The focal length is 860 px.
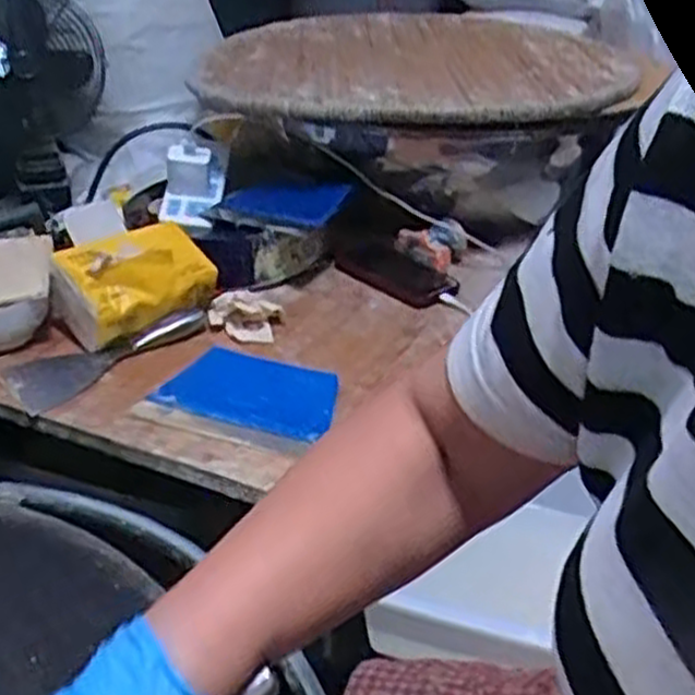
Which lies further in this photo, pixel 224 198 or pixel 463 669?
pixel 224 198

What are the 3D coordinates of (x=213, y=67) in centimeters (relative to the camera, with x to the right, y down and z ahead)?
(-18.3, -38.3, 116.5)

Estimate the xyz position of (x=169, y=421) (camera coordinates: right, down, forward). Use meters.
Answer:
(-0.166, 0.069, 0.794)

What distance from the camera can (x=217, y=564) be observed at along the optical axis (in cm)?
39.1

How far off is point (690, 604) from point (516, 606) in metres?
0.508

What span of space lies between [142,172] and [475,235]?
49.2 centimetres

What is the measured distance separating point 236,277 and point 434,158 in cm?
34.6

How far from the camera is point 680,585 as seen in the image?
10.89 inches

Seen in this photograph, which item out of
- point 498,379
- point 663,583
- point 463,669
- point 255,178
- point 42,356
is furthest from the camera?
point 255,178

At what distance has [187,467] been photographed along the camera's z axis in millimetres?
757

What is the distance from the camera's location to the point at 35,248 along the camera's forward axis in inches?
37.16

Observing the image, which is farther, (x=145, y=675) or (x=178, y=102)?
(x=178, y=102)

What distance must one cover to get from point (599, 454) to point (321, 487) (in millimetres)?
134

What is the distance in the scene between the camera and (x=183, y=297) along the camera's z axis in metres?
0.924

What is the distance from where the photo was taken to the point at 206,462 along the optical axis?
749mm

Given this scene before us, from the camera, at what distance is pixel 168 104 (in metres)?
1.350

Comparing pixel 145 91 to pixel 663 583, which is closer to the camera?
pixel 663 583

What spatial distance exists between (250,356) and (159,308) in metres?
0.113

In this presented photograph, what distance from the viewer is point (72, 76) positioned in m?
1.156

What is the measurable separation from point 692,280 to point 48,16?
1051 mm

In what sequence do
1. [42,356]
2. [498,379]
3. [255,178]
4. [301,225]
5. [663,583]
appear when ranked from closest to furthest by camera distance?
[663,583]
[498,379]
[42,356]
[301,225]
[255,178]

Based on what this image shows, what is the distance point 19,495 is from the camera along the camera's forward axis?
2.402 ft

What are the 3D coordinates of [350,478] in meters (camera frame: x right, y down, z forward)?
(0.002, 0.064, 0.419)
